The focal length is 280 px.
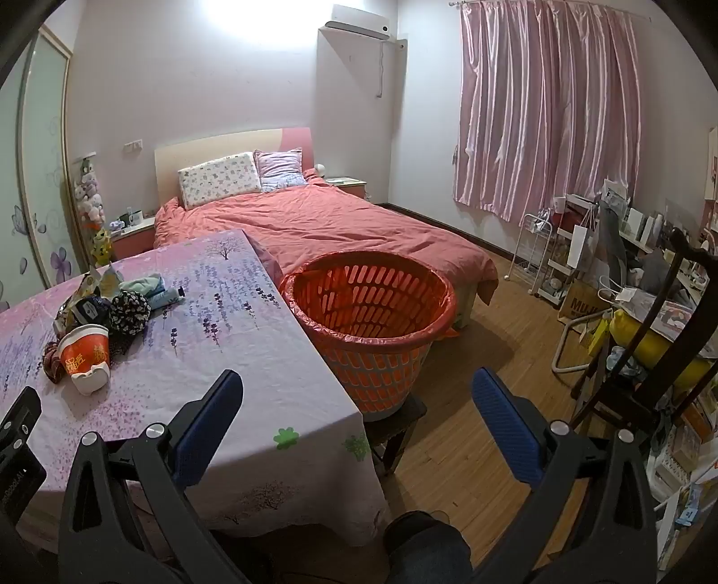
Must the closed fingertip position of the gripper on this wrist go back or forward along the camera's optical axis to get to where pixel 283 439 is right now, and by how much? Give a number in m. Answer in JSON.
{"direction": "forward", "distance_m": 0.071}

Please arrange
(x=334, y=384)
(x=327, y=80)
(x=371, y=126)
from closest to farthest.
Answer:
1. (x=334, y=384)
2. (x=327, y=80)
3. (x=371, y=126)

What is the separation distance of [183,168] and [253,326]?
2.15m

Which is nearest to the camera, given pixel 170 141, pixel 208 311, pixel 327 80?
pixel 208 311

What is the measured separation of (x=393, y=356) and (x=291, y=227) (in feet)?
3.87

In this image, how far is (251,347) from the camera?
0.29m

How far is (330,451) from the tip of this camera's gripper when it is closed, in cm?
14.3

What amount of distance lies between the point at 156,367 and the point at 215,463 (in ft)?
0.49

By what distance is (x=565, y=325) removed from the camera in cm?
140.0

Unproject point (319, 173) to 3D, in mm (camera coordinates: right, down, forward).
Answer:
(-371, -1128, 2437)

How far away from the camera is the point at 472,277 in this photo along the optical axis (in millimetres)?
1131

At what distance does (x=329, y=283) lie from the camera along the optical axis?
529mm

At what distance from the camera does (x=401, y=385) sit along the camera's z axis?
1.325ft

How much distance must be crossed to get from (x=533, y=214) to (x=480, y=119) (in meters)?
0.94

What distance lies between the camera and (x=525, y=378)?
3.559ft

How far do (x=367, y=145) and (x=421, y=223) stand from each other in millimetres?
1770

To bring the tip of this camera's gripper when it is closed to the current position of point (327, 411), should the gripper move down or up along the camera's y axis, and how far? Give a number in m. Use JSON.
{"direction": "down", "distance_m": 0.067}

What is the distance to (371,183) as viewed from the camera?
2978 millimetres

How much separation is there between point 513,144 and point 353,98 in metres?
1.64

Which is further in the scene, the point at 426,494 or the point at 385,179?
the point at 385,179

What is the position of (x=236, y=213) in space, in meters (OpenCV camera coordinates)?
(-0.779, -0.507, 1.598)

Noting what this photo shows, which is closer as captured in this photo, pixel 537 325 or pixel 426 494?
pixel 426 494

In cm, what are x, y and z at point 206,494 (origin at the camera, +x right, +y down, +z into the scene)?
(-13.1, 17.3, 16.3)

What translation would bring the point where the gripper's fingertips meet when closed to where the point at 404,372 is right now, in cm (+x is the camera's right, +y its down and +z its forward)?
(6.2, 7.5, 24.7)

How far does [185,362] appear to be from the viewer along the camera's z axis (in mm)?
259

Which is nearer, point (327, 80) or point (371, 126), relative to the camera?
point (327, 80)

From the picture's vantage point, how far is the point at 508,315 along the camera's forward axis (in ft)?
4.92
